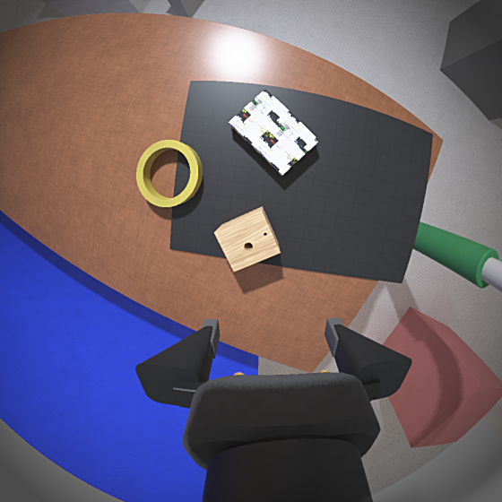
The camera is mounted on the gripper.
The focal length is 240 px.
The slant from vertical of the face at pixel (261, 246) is 90 degrees.
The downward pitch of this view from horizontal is 73 degrees.
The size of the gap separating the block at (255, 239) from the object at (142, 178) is 6 cm.
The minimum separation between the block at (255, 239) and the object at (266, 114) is 5 cm.
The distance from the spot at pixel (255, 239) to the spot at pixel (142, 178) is 19 cm.
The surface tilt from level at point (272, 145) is 0 degrees.
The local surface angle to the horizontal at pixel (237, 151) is 0 degrees.
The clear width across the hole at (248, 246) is 1 cm.
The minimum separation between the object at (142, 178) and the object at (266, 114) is 6 cm.
